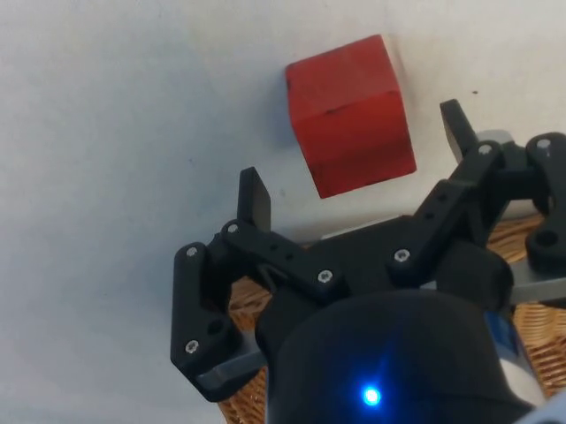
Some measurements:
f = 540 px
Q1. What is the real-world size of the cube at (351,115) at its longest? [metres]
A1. 0.068

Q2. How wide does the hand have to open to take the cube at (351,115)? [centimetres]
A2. 4.7

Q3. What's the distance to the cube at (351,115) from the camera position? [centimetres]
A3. 23.1

